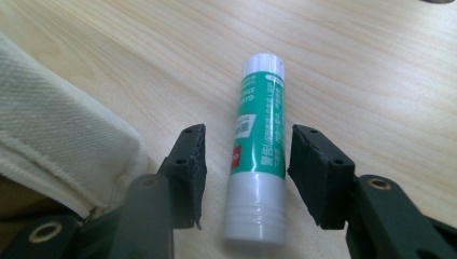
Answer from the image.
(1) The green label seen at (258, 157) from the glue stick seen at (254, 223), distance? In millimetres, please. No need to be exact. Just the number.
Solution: 25
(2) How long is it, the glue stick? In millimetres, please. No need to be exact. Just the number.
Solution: 86
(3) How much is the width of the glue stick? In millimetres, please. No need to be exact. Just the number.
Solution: 20
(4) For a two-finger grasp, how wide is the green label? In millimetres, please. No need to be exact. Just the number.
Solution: 20
